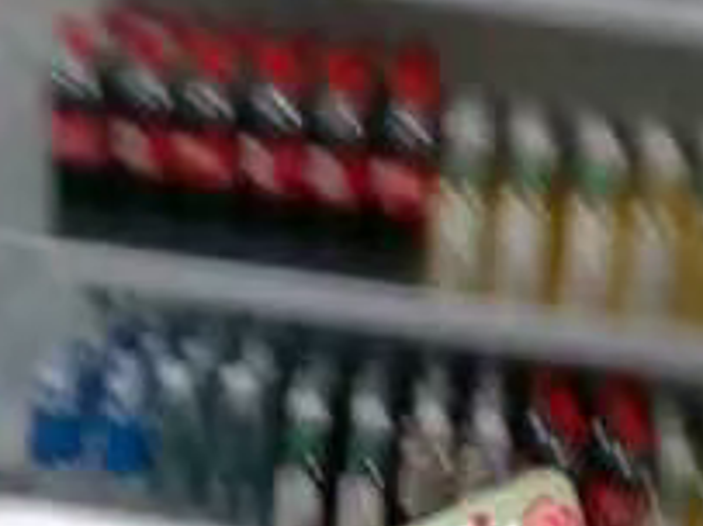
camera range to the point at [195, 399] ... 1.33 meters
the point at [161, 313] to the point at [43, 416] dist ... 0.26 meters
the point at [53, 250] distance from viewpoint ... 1.31 meters
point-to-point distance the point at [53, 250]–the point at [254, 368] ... 0.26 meters
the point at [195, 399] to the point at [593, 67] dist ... 0.66 meters
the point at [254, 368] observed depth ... 1.38 meters
